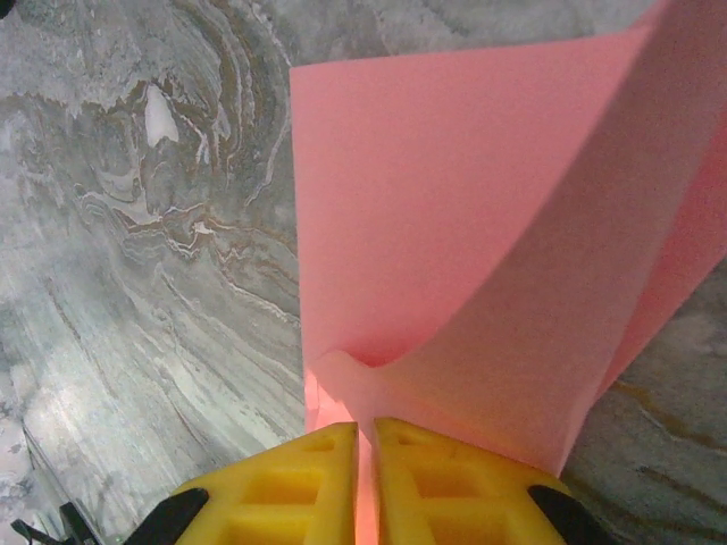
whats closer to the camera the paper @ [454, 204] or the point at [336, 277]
the paper @ [454, 204]
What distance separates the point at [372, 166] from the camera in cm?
7.9 cm
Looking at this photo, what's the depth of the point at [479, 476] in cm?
6.8 cm
